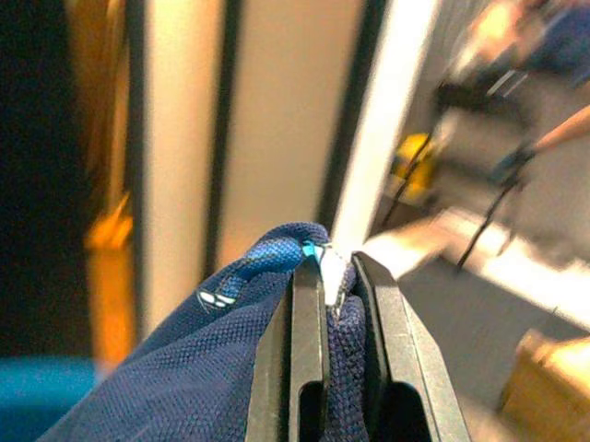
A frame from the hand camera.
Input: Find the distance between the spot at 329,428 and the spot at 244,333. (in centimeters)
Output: About 3.6 cm
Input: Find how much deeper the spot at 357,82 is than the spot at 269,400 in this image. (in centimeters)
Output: About 84.5 cm
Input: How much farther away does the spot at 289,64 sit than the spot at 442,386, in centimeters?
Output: About 78.9 cm
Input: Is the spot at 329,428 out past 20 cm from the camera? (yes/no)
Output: No
